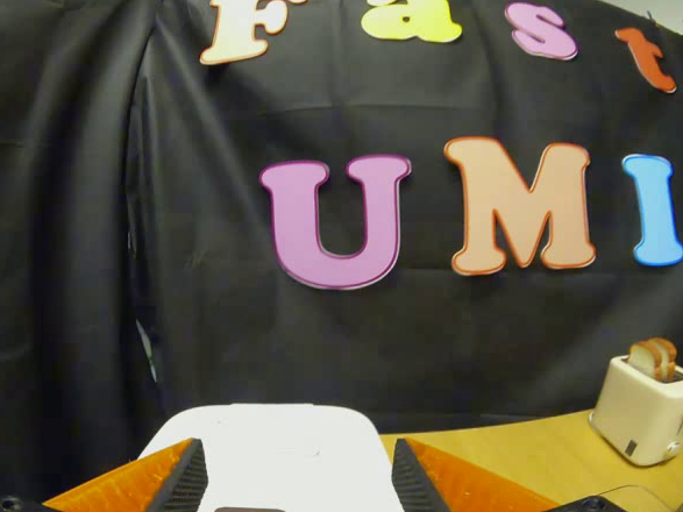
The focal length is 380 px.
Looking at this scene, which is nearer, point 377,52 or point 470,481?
point 470,481

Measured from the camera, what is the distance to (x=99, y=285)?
1.970ft

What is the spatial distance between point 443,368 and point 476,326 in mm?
121

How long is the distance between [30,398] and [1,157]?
1.456ft

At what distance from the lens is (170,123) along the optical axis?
2.391ft

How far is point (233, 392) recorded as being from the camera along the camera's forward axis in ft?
2.514

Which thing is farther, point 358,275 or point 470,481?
point 358,275

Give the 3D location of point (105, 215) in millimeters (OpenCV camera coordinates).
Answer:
(-459, -99, 622)

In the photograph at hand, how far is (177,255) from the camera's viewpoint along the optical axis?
715mm

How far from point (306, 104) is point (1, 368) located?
0.801 meters

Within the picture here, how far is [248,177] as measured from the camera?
761 mm

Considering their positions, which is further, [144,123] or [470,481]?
[144,123]

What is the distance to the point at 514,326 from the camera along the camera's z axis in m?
0.707

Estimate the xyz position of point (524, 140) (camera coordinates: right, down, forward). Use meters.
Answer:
(0.388, -0.280, 0.684)

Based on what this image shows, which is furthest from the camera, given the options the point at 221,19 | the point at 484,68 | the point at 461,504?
the point at 221,19

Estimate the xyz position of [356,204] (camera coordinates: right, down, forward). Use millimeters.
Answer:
(31, -117, 735)

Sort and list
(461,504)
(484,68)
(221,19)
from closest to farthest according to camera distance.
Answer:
(461,504), (484,68), (221,19)

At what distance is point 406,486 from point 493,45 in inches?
36.57

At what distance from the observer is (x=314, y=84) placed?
73.3cm

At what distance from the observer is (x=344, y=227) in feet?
2.429

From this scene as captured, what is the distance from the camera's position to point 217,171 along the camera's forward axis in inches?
29.94

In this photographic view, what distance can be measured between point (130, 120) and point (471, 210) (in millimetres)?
757

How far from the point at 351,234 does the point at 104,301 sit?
1.686 ft
